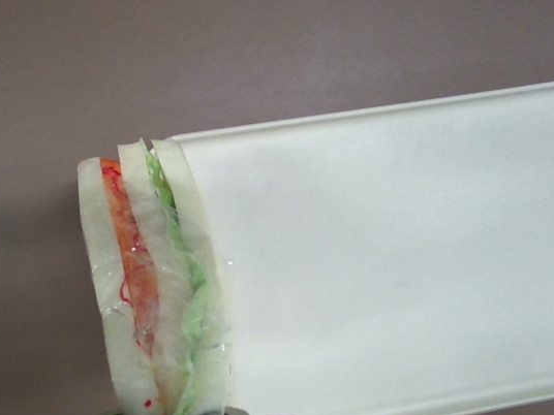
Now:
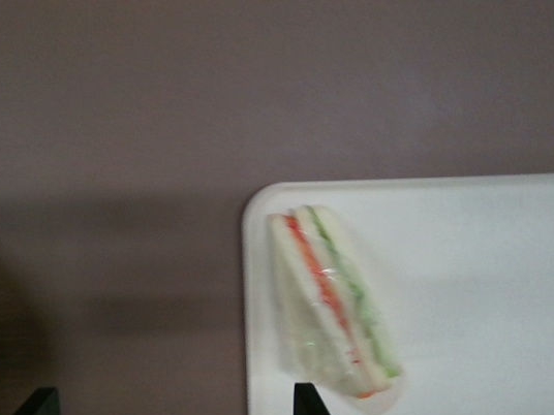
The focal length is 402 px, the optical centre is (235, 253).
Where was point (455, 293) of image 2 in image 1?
[389, 243]
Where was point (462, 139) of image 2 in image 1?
[373, 67]
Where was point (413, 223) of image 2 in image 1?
[332, 169]
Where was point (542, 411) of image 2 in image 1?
[496, 357]
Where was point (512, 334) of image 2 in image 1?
[456, 280]
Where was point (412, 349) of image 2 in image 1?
[352, 310]
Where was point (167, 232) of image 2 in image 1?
[52, 214]
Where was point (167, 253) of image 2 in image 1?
[57, 238]
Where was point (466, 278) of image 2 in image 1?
[399, 224]
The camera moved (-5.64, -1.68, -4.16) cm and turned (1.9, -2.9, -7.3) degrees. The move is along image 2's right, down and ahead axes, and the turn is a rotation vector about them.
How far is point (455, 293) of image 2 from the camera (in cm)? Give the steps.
Same point in image 1: (389, 243)
Lens distortion: small
With the camera's turn undone = (389, 243) rotated by (-1.9, 2.9, 7.3) degrees = (412, 278)
Disparity in x = 412 - 455 = -43 px
Pixels from centre = 412 - 235 = 177 px
Depth = (focal length * move right - pixels from centre * move ahead) / disparity = (402 * (-5.64) - 177 * (-4.16)) / (-43) = (-2267.28 - (-736.32)) / (-43) = -1530.96 / (-43) = 35.6 cm
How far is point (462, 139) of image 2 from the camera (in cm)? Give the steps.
Same point in image 1: (373, 67)
Lens distortion: small
With the camera's turn undone = (373, 67) rotated by (-1.9, 2.9, 7.3) degrees = (416, 100)
Disparity in x = 416 - 462 = -46 px
Pixels from centre = 416 - 235 = 181 px
Depth = (focal length * move right - pixels from centre * move ahead) / disparity = (402 * (-5.64) - 181 * (-4.16)) / (-46) = (-2267.28 - (-752.96)) / (-46) = -1514.32 / (-46) = 32.9 cm
